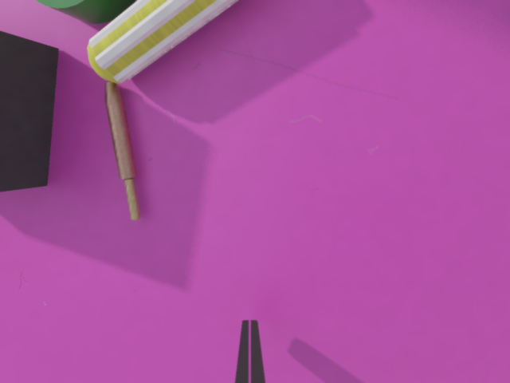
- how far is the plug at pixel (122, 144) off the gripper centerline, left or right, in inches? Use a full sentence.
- Lining my fingers up with the plug at pixel (122, 144) takes a sideways move of 2.1 inches left.
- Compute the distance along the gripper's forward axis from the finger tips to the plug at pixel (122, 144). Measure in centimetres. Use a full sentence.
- The forward offset of the plug at pixel (122, 144) from the gripper's fingertips along the tool axis is 2.7 centimetres.
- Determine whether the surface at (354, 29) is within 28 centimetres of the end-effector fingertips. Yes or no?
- Yes.
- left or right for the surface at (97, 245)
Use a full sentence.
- The lateral correction needed for the surface at (97, 245) is to the left.
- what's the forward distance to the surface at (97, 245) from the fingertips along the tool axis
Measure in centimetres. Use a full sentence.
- The approach depth from the fingertips to the surface at (97, 245) is about 3.4 centimetres.
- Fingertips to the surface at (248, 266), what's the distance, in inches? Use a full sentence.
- The separation between the fingertips and the surface at (248, 266) measures 0.9 inches.
